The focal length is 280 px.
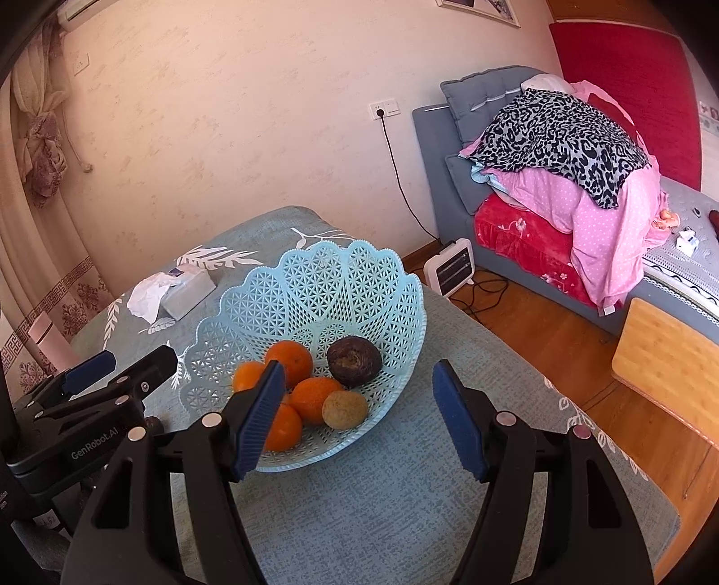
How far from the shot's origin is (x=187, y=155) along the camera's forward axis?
0.859 metres

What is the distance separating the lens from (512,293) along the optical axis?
1210 mm

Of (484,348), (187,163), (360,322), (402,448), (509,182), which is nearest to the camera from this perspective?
(402,448)

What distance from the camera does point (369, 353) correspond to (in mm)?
199

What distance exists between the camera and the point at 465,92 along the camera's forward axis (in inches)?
40.81

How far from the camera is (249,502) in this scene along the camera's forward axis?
0.489 ft

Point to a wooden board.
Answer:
[665,356]

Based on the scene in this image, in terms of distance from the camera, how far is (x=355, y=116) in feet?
3.656

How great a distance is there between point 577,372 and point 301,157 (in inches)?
57.06

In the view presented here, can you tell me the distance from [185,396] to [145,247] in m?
1.081

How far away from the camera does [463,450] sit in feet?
0.241

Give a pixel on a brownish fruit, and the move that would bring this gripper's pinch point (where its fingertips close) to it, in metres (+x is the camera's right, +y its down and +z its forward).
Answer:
(345,408), offset (-0.007, 0.029, 0.023)

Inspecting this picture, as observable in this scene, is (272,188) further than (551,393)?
Yes

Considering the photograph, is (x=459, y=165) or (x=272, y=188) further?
(x=459, y=165)

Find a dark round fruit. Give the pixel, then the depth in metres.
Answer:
(354, 361), 0.199 metres

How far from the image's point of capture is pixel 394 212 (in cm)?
143.3

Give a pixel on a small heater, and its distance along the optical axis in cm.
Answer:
(450, 270), 128.0 cm

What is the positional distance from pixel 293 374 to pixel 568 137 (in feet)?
3.918

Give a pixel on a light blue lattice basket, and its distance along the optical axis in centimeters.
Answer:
(337, 257), 27.0 centimeters

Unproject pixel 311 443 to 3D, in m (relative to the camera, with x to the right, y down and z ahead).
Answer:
(-0.030, 0.098, 0.165)

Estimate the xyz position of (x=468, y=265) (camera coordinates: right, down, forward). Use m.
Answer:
(0.578, -0.156, 1.335)

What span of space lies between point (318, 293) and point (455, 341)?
0.472ft
